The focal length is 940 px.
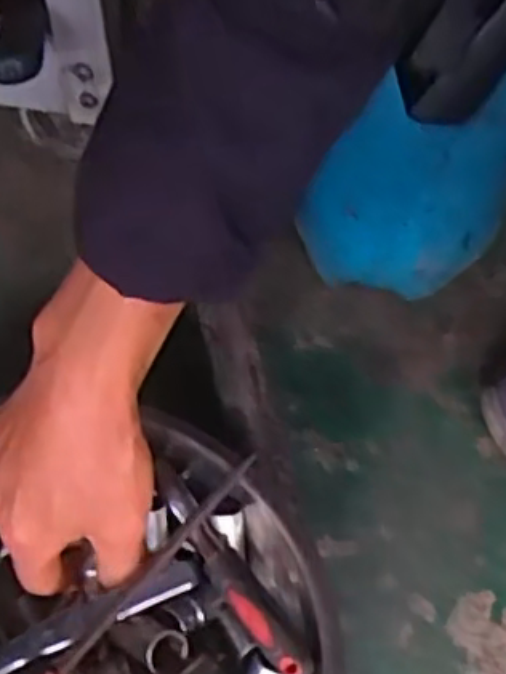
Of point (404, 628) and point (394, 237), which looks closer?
point (404, 628)

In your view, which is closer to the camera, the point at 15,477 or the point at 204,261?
the point at 204,261

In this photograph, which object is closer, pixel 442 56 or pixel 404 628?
pixel 442 56

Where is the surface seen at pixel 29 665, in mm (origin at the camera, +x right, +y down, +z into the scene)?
(-104, 154, 422)

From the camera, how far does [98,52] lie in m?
0.558

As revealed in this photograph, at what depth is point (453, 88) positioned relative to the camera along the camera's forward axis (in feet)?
1.184

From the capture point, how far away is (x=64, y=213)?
2.104 ft

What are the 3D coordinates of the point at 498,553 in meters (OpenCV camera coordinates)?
(0.133, 0.117, 0.511)

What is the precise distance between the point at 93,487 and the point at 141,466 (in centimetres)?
2.2

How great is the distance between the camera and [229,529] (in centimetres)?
45.1

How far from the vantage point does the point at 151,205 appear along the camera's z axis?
33.4 centimetres

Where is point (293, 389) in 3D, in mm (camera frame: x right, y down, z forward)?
(24, 32, 563)

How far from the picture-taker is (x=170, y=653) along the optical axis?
1.392 feet

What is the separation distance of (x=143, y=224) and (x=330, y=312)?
0.912 feet

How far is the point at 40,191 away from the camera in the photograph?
2.185 feet

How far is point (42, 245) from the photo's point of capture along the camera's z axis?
61.6 centimetres

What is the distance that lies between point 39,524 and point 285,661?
0.409 ft

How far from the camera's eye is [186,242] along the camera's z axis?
345 millimetres

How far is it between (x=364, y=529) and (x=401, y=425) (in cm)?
7.5

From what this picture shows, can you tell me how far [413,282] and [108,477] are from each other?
26.6 centimetres

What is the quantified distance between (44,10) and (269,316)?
0.218 metres

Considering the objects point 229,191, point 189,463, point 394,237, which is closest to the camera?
point 229,191

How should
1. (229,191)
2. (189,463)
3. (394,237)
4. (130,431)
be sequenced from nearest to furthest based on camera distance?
(229,191), (130,431), (189,463), (394,237)
